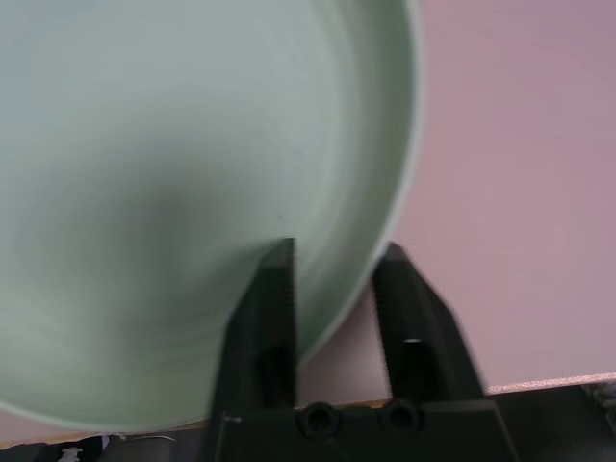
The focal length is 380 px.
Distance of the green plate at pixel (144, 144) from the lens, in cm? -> 13.7 centimetres
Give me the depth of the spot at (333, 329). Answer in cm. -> 12.7 centimetres
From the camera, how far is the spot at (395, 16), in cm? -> 13.1 centimetres
